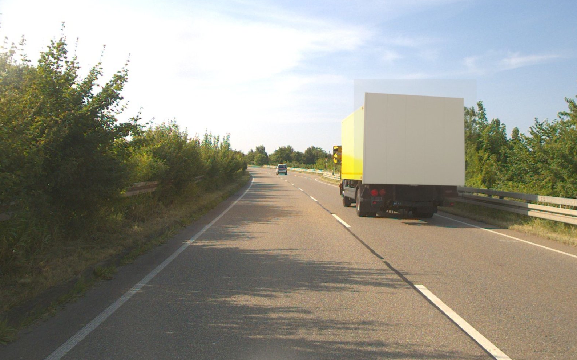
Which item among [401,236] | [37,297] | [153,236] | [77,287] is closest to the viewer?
[37,297]

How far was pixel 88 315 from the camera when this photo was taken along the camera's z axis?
607 cm

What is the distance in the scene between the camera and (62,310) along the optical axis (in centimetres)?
623

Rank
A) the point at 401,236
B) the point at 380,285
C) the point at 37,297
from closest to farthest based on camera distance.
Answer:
the point at 37,297 < the point at 380,285 < the point at 401,236

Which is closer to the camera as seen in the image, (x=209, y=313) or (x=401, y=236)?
(x=209, y=313)

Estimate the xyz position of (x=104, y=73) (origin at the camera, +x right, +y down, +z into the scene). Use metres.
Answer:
(-3.13, -1.71, 9.91)

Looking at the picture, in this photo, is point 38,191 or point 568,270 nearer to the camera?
point 38,191

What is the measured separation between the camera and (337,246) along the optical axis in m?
11.6

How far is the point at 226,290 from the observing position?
24.3 ft

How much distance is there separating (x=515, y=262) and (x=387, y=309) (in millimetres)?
4352

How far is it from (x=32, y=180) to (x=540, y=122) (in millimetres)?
27417

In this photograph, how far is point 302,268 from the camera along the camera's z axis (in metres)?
9.04

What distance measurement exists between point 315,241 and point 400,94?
17.0 ft

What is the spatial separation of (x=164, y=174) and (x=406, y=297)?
10718 mm

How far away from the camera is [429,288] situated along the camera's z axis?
768 centimetres

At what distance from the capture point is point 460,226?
1608 centimetres

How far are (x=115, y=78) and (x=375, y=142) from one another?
31.3 feet

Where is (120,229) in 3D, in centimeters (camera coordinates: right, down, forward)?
(-338, 95, 1184)

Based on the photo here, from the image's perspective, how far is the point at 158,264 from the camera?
936 centimetres

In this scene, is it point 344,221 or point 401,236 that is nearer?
point 401,236

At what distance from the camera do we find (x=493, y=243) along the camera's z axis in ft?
40.9

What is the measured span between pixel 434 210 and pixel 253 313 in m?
12.3

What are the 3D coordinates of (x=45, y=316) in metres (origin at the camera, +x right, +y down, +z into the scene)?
(-2.45, 1.32, 5.96)
